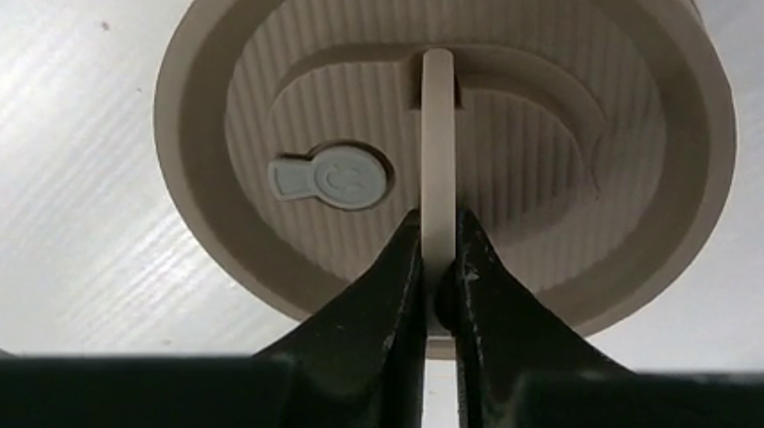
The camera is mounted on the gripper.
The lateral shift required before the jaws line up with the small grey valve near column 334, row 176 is 2.1 centimetres to the left.
